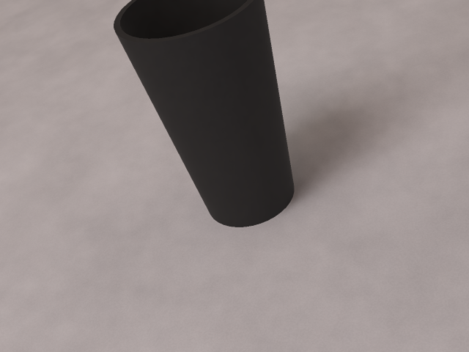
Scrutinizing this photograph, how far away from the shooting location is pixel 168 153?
1.392 ft

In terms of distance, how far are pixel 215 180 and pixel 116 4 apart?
35.1 centimetres

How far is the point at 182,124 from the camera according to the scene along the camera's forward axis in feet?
1.030

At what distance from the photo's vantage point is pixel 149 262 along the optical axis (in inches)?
13.90

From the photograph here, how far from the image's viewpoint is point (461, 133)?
0.366 m

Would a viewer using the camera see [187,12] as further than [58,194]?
No

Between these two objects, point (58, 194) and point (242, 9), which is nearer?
point (242, 9)

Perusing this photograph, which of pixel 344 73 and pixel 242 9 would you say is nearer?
pixel 242 9

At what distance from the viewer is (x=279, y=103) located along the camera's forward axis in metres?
0.332

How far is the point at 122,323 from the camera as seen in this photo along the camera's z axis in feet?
1.066

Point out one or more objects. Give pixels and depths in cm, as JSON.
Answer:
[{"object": "cup", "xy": [215, 99], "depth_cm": 30.1}]

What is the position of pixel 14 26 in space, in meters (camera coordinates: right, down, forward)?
(-0.203, -0.138, 0.658)

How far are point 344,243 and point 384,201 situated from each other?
0.105 feet

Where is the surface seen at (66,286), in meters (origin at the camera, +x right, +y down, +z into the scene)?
(-0.084, 0.055, 0.355)

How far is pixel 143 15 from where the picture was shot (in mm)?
328

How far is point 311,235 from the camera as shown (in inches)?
13.26

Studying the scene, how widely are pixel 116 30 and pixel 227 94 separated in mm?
54

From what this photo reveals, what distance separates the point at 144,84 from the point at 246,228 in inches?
3.54
